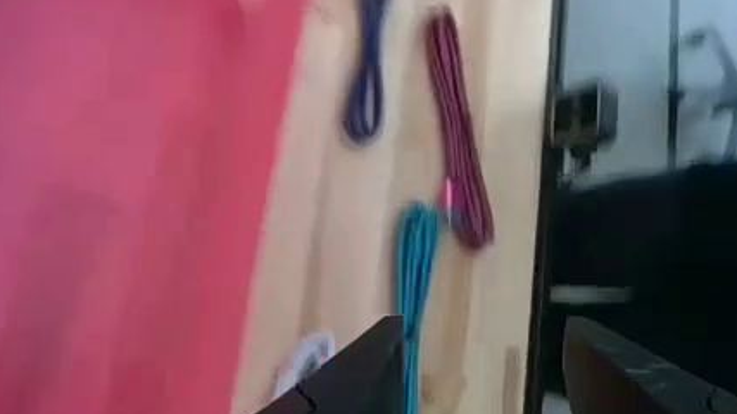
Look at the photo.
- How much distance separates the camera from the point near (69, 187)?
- 24.8 cm.
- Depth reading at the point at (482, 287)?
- 35.7 cm.
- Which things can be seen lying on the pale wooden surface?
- Bundled cords, a red sheet-like item, a whitish object
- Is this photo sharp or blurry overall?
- The photo is blurry overall.
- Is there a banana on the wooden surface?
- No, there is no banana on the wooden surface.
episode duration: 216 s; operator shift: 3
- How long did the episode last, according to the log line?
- The episode lasted 216 seconds.
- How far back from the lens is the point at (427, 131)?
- 35.0 cm.
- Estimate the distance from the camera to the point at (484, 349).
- 35.1 cm.
